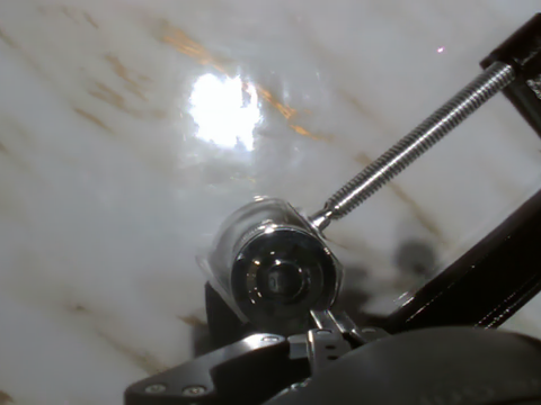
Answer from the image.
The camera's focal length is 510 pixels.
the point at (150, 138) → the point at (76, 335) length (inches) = 5.4
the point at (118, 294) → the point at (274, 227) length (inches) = 5.1
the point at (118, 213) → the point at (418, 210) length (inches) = 7.7
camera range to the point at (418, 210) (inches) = 13.3
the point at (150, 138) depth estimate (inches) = 12.8
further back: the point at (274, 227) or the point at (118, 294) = point at (118, 294)
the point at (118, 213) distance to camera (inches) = 12.8
